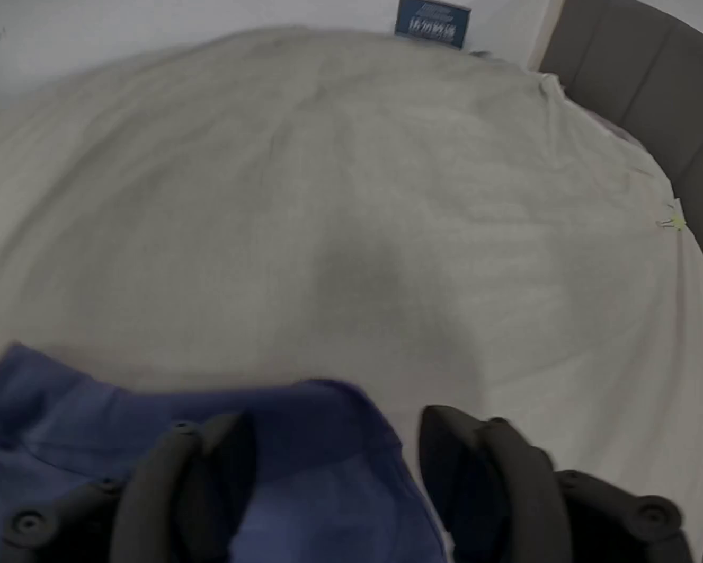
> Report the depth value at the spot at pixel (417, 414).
Around 132 millimetres.
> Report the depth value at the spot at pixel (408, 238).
Around 185 millimetres.
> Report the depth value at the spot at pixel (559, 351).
Around 151 millimetres.
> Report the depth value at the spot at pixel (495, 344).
Around 152 millimetres.
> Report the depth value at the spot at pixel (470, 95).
Around 327 millimetres.
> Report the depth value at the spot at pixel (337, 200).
Around 198 millimetres.
